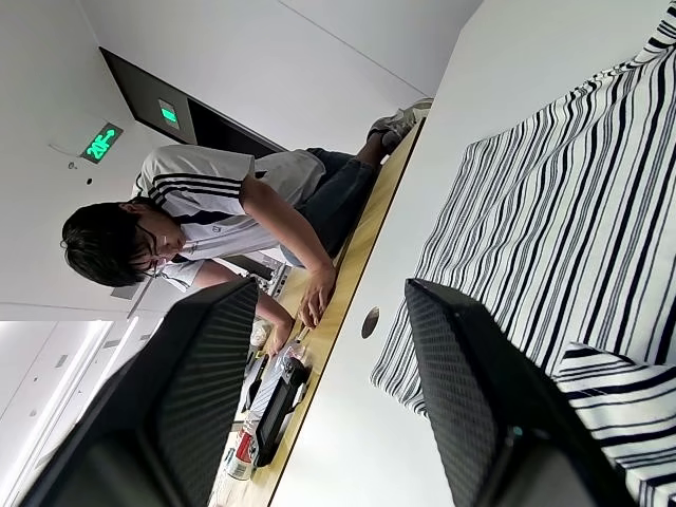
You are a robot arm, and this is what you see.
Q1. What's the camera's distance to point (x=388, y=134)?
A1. 0.952 m

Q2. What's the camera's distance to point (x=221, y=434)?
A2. 0.077 m

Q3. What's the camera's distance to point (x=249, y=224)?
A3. 0.978 m

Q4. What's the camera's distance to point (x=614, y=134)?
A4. 0.212 m

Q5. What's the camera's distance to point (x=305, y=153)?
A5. 1.150 m

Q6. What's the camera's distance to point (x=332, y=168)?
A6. 1.114 m

